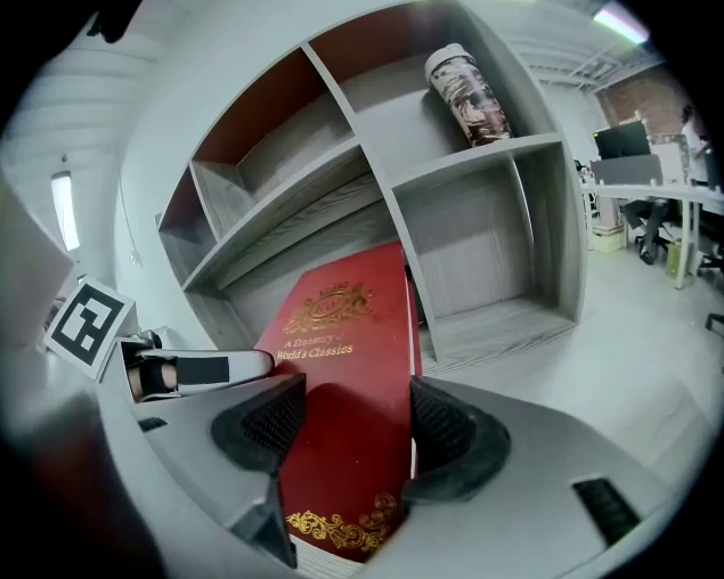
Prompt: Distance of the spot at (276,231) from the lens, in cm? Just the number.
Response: 34.9

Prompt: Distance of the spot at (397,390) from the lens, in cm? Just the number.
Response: 10.3

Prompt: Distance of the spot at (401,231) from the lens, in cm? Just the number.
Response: 19.1

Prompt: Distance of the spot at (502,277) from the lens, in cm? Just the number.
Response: 29.5

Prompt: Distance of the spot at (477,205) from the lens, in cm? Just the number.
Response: 26.5

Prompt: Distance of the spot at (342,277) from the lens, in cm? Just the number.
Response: 18.9

